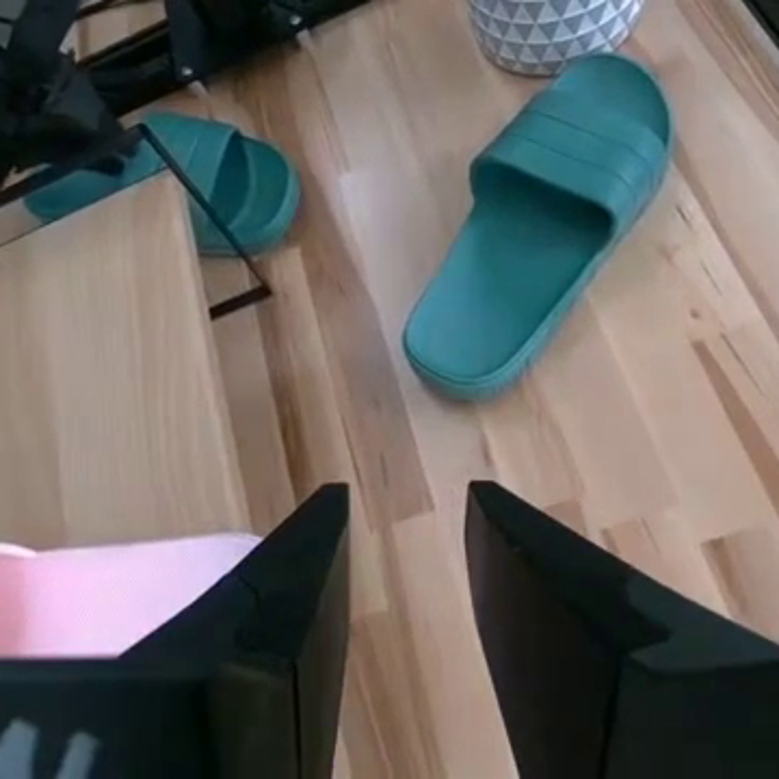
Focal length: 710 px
[INFO] required jaw opening for the teal slide at x=568, y=172: 10.4 cm
[INFO] farther from viewpoint the teal slide at x=568, y=172 vs the pink slide at x=5, y=602: The teal slide
